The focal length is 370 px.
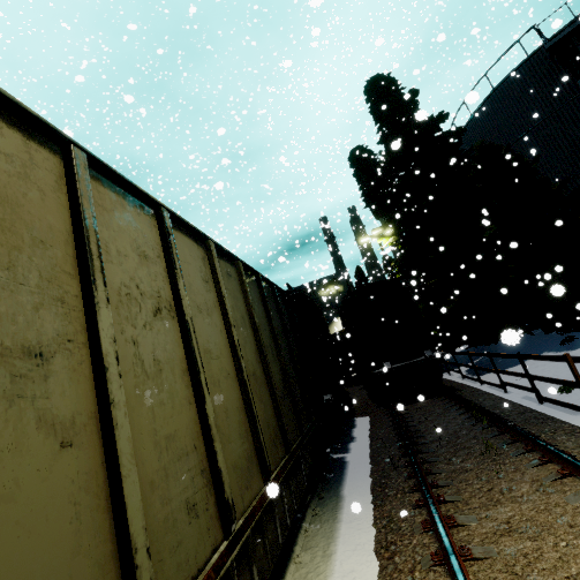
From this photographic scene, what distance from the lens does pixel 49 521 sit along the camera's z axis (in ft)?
5.06

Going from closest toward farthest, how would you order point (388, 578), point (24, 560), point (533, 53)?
1. point (24, 560)
2. point (388, 578)
3. point (533, 53)

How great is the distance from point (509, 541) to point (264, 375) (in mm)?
3397

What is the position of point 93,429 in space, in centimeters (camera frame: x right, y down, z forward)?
(-103, 72, 192)

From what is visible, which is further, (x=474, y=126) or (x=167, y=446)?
(x=474, y=126)

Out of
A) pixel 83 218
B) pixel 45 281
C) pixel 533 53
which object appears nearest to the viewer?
pixel 45 281

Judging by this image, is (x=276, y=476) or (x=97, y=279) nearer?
(x=97, y=279)

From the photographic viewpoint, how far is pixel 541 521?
191 inches

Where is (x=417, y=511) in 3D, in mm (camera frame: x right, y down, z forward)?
(1895, 3296, 5948)

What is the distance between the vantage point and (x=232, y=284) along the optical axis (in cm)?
520

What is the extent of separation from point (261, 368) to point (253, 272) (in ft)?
6.39

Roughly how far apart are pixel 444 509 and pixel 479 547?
1.21m

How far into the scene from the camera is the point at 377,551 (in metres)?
5.34

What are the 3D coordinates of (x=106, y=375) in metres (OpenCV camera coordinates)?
(-1.01, 0.46, 2.01)

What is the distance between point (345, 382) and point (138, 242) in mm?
34127

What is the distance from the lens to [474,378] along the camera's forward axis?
53.6ft

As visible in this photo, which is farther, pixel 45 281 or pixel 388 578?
pixel 388 578

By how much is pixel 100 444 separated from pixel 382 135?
22.5m

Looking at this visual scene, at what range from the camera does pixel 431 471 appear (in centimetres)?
732

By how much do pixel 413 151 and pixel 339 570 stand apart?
20.1 meters

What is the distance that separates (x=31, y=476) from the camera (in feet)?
4.98

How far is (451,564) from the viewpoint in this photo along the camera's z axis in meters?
4.12

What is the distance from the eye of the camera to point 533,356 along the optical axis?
986cm
